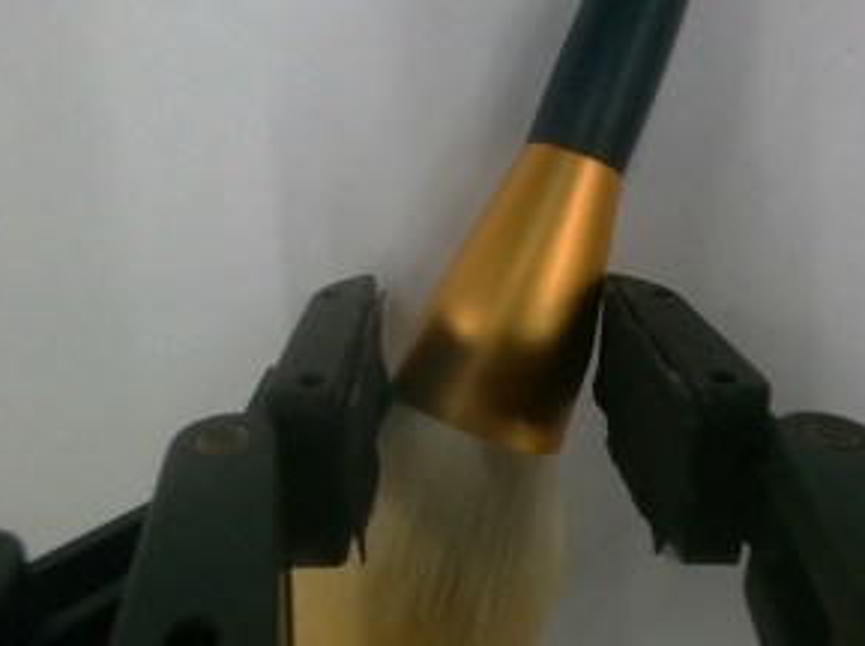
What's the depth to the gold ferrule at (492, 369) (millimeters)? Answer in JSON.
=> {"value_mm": 83}
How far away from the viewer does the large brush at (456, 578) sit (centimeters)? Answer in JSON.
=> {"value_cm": 8.0}
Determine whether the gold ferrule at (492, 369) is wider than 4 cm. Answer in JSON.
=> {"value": false}
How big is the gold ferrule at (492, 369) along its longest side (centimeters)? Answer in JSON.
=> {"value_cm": 3.9}
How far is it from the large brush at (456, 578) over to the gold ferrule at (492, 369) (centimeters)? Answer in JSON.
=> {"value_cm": 2.6}
